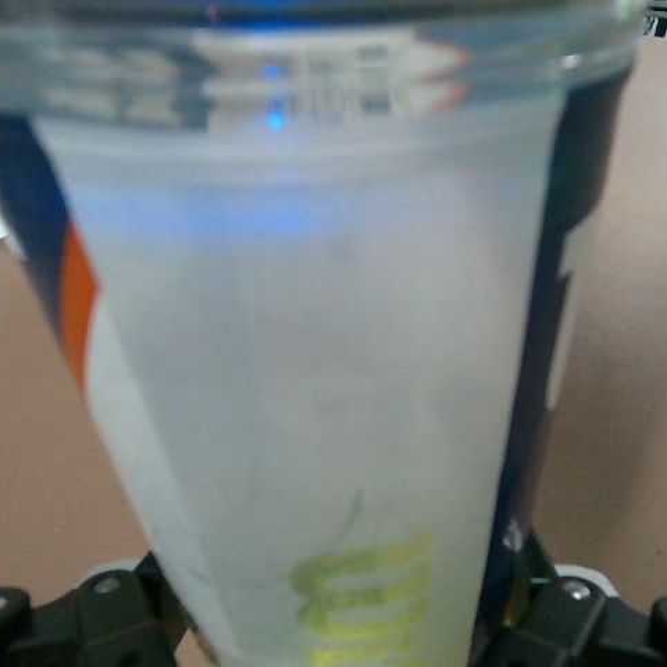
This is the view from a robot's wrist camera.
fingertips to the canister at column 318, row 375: 4.3 inches
